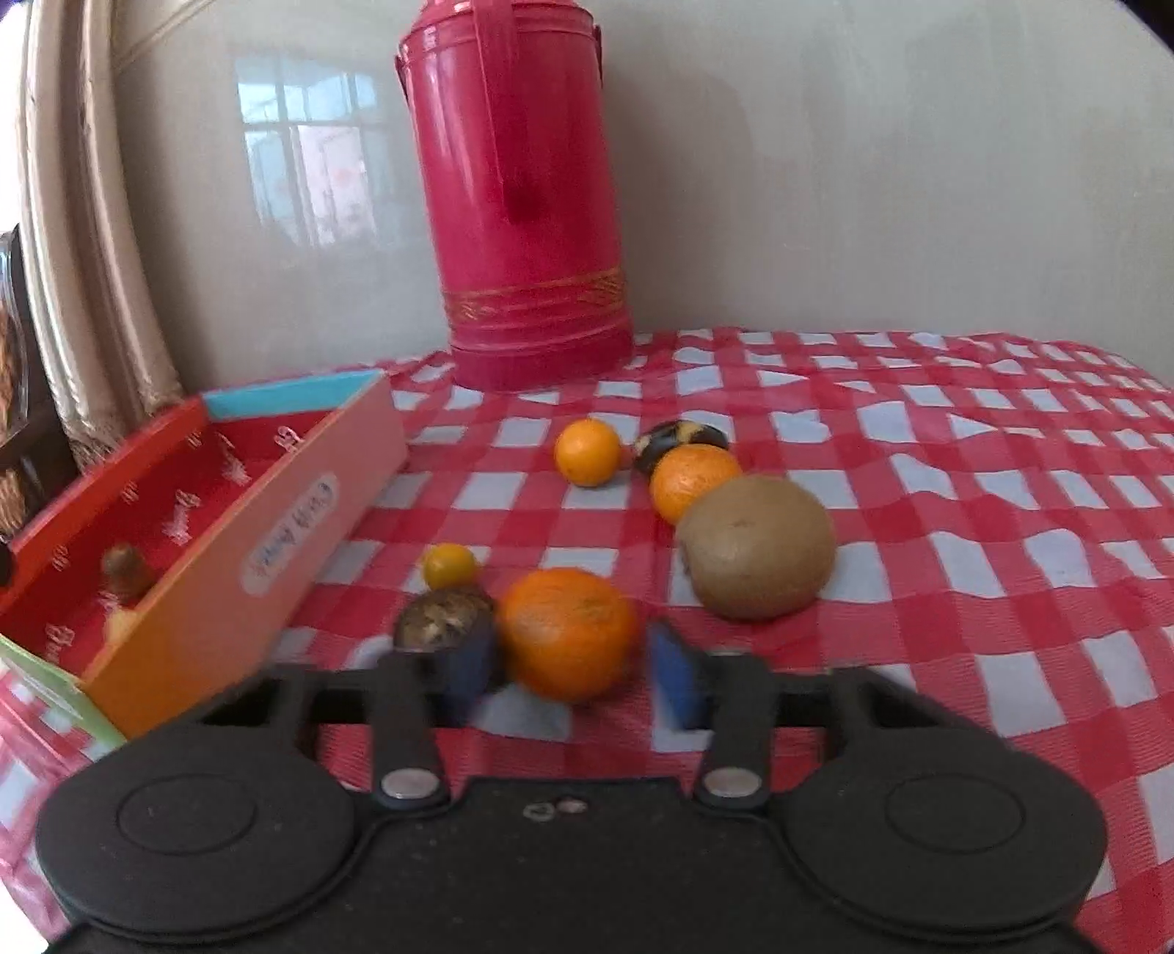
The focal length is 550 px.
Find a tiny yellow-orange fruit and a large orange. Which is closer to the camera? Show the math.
Tiny yellow-orange fruit: at (450, 566), depth ≈ 20.9 cm
Large orange: at (569, 632), depth ≈ 14.7 cm
Depths: 14.7 < 20.9
Answer: large orange
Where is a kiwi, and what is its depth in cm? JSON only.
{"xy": [756, 555], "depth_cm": 16.9}
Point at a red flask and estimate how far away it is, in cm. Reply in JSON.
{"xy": [518, 191], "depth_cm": 31.0}
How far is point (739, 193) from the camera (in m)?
0.42
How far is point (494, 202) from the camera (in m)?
0.32
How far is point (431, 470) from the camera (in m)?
0.31
